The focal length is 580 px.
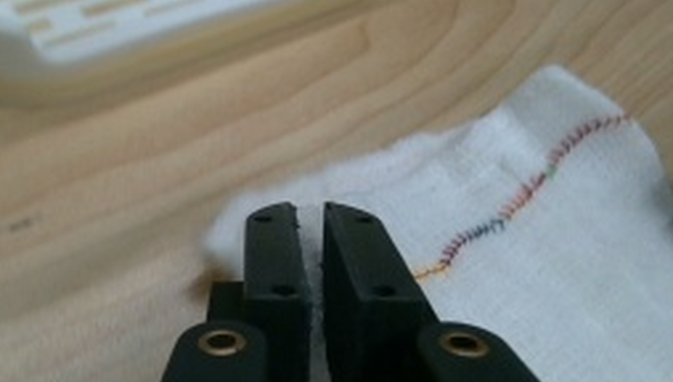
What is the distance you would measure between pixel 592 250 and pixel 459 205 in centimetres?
3.6

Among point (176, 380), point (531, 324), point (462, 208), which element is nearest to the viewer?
point (176, 380)

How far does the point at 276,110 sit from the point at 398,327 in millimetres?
108

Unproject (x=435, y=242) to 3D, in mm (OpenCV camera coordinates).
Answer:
(23, 12, 141)

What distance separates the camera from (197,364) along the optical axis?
63mm

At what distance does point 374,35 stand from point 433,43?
0.022 m

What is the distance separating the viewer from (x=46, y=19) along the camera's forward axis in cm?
15.3

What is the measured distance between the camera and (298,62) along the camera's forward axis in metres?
0.190

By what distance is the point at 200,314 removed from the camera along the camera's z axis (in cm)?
12.7

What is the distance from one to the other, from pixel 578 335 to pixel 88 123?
13.2 centimetres

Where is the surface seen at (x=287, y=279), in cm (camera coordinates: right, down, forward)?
(-0.7, 1.3, 8.1)

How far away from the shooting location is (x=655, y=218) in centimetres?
17.8

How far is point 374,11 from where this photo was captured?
0.220 m

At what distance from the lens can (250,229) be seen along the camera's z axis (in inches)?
3.83

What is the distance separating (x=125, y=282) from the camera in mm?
126

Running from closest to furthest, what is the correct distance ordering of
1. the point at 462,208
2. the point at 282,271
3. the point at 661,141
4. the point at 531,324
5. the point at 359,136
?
1. the point at 282,271
2. the point at 531,324
3. the point at 462,208
4. the point at 359,136
5. the point at 661,141

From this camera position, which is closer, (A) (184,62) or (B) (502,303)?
(B) (502,303)

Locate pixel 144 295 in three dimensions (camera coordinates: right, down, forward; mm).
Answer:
(-44, 24, 126)

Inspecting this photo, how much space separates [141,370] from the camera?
4.55 inches

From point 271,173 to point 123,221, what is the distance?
0.141 feet

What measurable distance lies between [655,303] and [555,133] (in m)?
0.055

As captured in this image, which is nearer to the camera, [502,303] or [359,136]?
[502,303]

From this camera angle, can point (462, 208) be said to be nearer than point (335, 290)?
No
